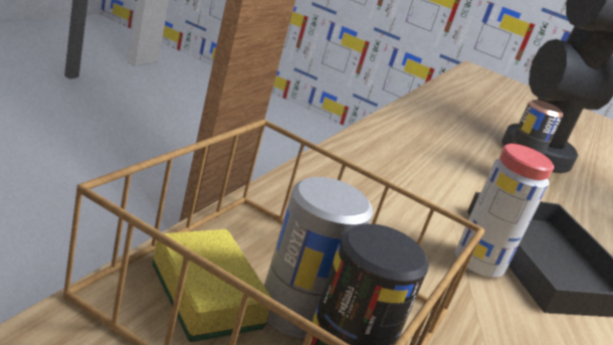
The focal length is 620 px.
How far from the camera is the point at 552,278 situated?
2.317 feet

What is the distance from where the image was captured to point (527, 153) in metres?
0.64

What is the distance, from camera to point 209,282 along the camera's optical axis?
497mm

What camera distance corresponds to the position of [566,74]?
96.6 cm

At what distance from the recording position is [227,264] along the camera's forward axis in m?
0.52

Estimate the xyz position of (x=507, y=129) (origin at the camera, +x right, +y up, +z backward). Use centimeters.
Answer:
(36.1, 7.7, -108.2)

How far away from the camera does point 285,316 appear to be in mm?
381

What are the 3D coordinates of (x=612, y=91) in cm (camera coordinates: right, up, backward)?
(50.9, 13.6, -99.3)

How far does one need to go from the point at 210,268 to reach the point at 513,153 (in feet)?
1.19

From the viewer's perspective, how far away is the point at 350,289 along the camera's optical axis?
424 millimetres

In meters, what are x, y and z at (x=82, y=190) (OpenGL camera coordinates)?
(-0.155, -0.013, -0.442)

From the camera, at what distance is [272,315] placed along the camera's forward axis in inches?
19.99

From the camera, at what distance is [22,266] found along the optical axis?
5.928 feet

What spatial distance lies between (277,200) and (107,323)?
0.899 feet
